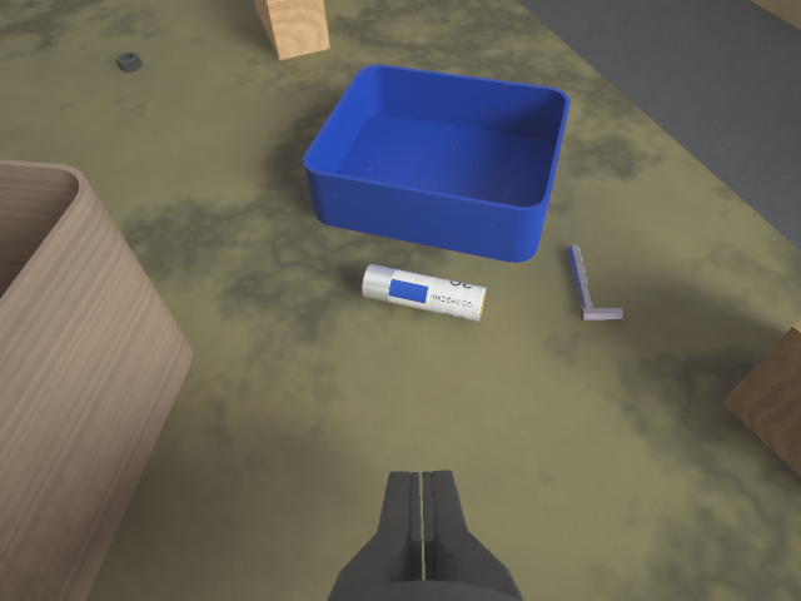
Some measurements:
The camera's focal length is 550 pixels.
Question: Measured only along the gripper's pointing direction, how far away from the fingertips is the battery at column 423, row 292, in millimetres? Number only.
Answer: 81

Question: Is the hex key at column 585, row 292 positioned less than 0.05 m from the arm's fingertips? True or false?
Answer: false

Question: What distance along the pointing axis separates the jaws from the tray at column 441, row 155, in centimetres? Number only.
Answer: 16.6

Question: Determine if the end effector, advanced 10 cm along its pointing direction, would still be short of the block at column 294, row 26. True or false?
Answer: true

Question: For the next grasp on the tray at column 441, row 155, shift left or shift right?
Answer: right

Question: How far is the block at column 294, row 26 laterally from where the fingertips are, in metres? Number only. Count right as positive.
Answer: -0.077

